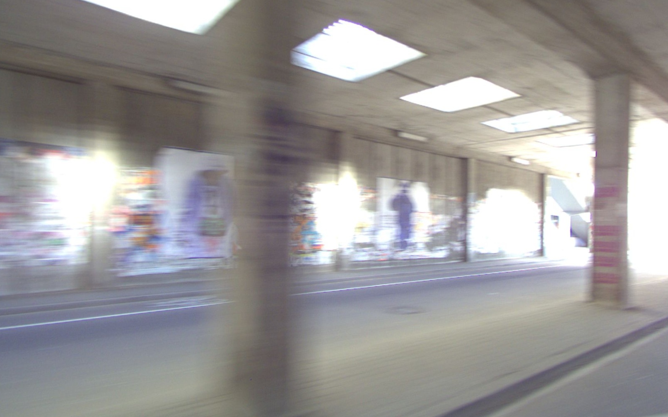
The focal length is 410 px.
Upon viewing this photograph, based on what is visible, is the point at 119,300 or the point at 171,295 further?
the point at 171,295

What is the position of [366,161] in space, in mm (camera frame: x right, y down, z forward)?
(1189, -1632, 14638)

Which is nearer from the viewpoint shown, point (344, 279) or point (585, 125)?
point (585, 125)

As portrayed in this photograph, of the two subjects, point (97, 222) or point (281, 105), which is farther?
point (97, 222)

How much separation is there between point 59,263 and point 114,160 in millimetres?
2483

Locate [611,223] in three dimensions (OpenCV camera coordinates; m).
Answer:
(4.98, 0.25, 7.07)

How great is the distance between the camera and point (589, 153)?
751 cm

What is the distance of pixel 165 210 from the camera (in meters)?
10.5

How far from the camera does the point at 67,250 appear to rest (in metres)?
9.32

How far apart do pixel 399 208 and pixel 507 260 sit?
6432mm

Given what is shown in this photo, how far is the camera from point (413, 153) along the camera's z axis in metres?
16.2

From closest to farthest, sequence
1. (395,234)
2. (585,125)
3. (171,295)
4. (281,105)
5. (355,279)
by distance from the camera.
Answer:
(281,105) < (585,125) < (171,295) < (355,279) < (395,234)

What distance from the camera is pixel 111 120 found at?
9825 millimetres

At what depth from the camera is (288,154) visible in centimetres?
301

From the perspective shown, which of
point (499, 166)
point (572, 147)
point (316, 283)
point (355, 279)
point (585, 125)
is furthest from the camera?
point (499, 166)

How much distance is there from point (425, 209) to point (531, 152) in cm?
680

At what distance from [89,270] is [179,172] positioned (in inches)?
119

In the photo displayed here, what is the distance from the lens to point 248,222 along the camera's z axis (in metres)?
2.77

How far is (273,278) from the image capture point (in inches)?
111

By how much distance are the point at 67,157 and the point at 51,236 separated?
5.51 ft

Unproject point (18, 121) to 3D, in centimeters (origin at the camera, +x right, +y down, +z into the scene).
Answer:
(-652, -171, 888)

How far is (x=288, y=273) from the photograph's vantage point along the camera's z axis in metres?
2.90

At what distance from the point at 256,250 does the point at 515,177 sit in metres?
20.7
